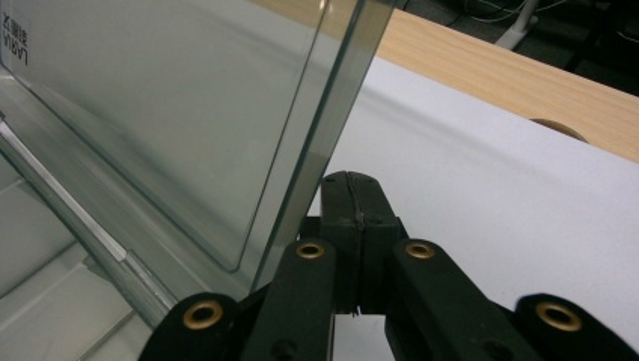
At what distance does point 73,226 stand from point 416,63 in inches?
9.44

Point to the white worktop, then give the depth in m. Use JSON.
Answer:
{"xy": [489, 203], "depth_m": 0.155}

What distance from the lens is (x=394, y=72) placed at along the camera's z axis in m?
0.212

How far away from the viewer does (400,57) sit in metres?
0.258

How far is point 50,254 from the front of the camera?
5.57 inches

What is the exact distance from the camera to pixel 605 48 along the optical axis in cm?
71.3

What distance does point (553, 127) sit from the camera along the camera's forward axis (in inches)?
8.42

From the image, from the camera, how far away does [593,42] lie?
729 millimetres

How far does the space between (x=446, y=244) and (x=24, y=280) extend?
0.183 meters

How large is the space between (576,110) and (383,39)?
14.9 cm

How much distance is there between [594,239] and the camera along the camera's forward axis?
14.4 centimetres

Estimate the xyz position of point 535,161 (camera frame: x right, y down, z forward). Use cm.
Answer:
(11.2, -1.0, 16.8)

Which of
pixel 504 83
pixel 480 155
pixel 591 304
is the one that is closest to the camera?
pixel 591 304

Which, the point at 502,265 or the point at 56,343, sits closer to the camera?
the point at 56,343

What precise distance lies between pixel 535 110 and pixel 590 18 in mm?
1680

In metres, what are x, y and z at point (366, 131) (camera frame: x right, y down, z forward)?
(0.027, -0.028, 0.183)

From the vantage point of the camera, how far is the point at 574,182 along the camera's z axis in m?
0.160

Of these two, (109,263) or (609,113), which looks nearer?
(109,263)
